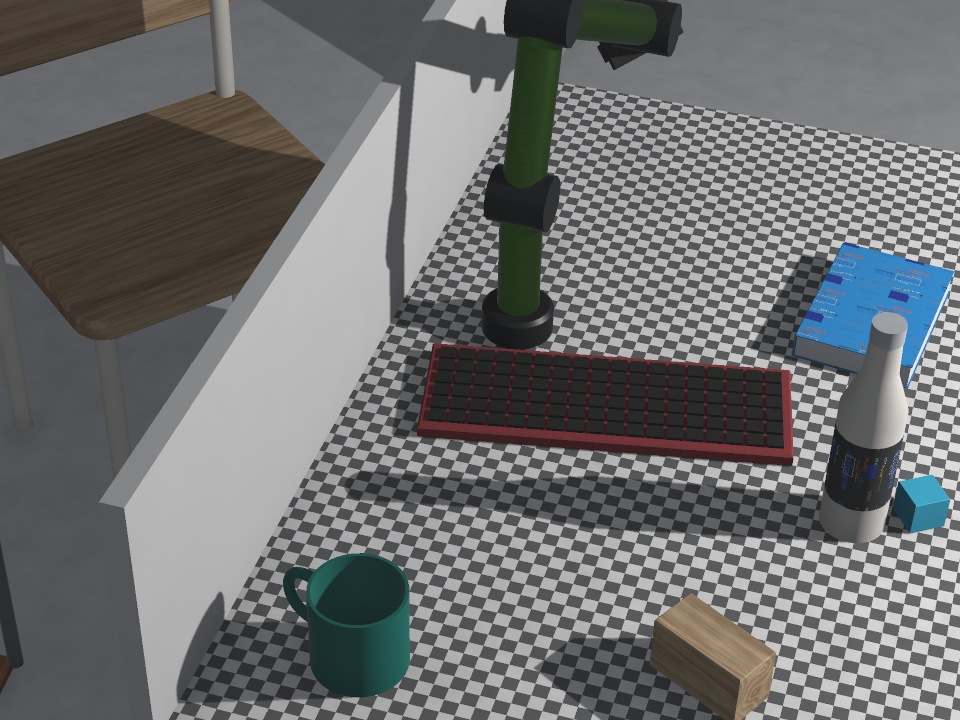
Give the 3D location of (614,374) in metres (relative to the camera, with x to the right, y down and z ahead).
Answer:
(0.133, 0.014, 1.916)

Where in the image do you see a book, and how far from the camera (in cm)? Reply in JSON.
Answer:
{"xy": [866, 295], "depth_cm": 200.6}

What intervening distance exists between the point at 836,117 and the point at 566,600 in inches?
84.73

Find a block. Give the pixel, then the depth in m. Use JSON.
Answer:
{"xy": [712, 658], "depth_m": 1.578}

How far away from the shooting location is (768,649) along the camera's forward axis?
62.48 inches

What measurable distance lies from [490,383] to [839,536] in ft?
1.223

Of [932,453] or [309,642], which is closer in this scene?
[309,642]

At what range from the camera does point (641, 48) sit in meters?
2.013

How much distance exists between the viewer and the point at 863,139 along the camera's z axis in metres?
2.285

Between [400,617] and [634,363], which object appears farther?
[634,363]

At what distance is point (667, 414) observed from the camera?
187.1cm

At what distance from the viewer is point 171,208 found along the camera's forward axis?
2.595 metres

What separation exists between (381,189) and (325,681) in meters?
0.503

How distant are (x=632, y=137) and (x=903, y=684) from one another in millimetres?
856

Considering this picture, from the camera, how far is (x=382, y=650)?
1.585 meters

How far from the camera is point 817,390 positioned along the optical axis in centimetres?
192.9

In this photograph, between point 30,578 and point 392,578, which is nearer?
point 392,578

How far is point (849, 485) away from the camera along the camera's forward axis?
172.4 centimetres

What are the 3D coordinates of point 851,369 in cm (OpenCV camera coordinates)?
(37.3, 1.0, 195.1)
